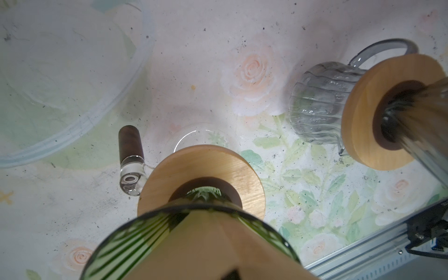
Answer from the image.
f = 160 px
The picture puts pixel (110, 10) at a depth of 187 mm.
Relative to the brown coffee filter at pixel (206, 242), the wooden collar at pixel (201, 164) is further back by 61 mm.
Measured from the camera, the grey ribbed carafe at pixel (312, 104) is 196 mm away.
